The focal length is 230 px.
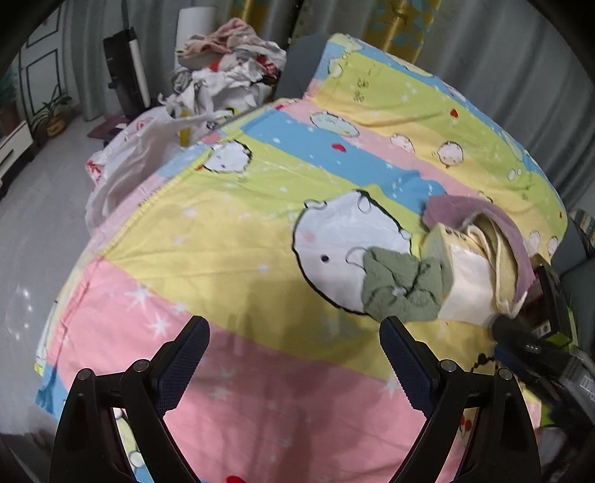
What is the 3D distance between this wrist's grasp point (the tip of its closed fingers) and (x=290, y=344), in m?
0.048

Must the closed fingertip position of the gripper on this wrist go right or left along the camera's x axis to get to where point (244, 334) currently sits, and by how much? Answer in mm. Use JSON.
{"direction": "left", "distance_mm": 37}

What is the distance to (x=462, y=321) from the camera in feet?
0.704

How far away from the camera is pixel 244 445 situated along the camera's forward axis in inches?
4.43

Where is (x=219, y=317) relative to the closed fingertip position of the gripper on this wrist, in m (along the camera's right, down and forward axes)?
(-0.056, 0.013, 0.031)

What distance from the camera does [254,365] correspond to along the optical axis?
5.86 inches

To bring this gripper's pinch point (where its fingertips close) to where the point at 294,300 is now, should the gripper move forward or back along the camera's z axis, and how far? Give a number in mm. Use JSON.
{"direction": "forward", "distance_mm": 56}

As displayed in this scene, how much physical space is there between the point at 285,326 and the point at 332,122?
15.61 inches

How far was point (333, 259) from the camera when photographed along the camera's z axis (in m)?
0.220

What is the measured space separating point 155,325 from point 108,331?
44 millimetres

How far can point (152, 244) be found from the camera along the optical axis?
0.575ft

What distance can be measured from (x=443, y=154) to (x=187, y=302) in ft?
1.958

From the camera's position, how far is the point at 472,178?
17.24 inches

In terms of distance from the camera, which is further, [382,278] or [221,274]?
[382,278]

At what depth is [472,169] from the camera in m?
0.428

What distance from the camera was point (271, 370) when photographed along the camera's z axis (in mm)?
150

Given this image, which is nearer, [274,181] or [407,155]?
[274,181]

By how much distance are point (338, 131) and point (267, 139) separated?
0.154 metres

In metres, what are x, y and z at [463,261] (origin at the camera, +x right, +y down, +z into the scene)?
(0.178, 0.007, 0.194)

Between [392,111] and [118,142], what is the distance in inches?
25.00

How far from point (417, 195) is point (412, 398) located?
0.336 metres

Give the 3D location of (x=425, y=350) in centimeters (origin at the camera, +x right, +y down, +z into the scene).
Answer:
(5.4, 3.9, 7.7)

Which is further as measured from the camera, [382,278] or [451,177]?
[451,177]

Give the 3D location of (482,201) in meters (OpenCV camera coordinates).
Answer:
(0.262, -0.075, 0.236)

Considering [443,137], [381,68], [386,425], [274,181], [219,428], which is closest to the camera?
[219,428]

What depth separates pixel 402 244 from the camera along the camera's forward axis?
25.6cm

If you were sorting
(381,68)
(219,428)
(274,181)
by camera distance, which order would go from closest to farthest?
(219,428) < (274,181) < (381,68)
